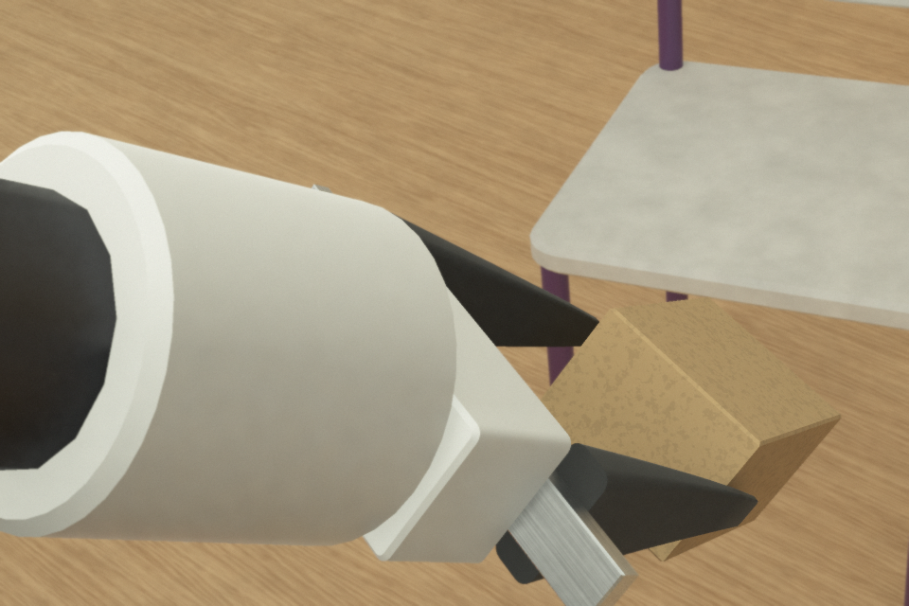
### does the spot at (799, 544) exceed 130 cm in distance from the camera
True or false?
true

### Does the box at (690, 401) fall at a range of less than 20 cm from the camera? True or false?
false

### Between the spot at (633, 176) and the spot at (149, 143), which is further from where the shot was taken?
the spot at (149, 143)

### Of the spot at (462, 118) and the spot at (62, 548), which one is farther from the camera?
the spot at (462, 118)

